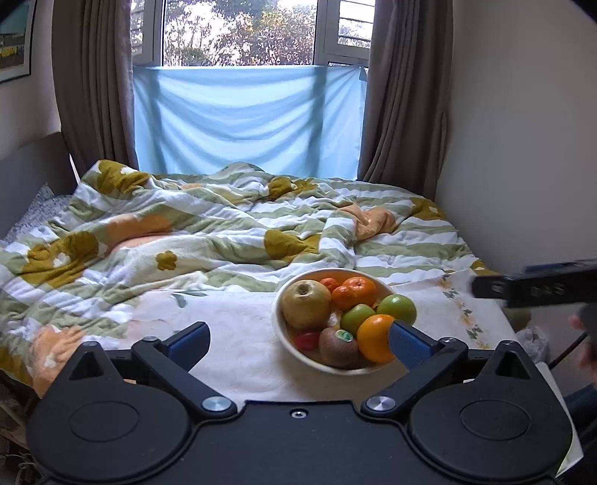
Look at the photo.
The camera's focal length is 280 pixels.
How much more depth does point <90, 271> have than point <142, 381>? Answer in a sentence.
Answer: It's 637 mm farther away.
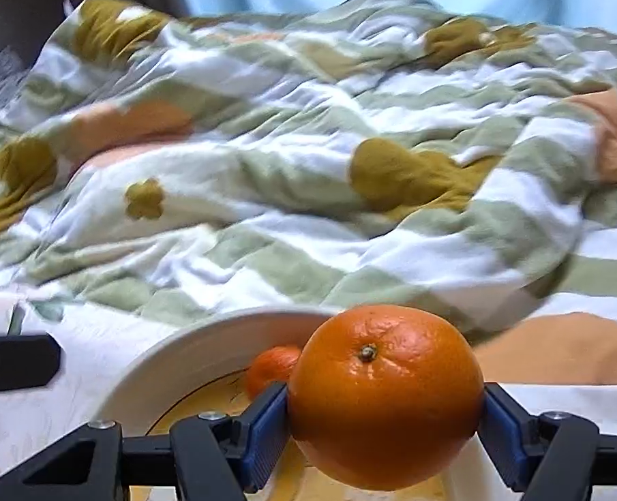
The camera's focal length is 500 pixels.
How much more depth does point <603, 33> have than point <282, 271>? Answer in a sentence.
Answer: It's 307 mm farther away.
